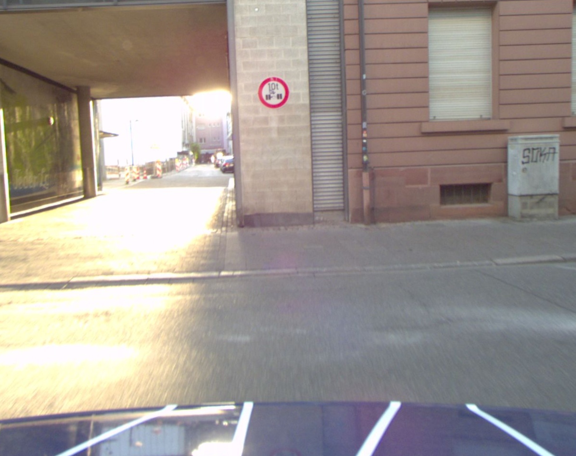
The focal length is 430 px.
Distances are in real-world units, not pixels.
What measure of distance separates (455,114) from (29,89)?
11.9 m

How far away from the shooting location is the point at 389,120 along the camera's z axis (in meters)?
8.00

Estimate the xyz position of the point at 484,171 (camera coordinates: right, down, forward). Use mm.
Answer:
(3619, -1086, 8402)

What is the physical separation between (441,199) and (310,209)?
249 centimetres

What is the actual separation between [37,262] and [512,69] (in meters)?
8.88

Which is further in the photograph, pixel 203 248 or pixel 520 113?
pixel 520 113

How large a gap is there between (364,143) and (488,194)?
2.68 meters

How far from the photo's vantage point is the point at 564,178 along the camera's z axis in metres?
8.52

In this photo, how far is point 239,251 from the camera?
7.19 metres

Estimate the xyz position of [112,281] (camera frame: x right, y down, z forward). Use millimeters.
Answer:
(-2389, 718, 5769)

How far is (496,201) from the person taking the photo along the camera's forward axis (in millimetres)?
8456

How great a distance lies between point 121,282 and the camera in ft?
18.8

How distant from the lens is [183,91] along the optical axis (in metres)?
17.1

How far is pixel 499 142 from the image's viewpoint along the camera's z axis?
8281mm

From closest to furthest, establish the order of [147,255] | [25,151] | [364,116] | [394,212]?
[147,255] → [364,116] → [394,212] → [25,151]

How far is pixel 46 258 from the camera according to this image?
22.6 ft

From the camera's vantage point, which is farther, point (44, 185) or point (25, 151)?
point (44, 185)

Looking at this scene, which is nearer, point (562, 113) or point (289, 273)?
point (289, 273)

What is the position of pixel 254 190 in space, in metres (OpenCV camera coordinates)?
(-0.66, -0.73, 8.15)

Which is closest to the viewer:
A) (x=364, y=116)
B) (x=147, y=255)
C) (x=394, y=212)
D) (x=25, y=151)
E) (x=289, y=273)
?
(x=289, y=273)

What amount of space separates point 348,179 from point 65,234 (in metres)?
5.88

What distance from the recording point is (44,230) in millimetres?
9211

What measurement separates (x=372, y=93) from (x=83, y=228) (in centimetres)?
684
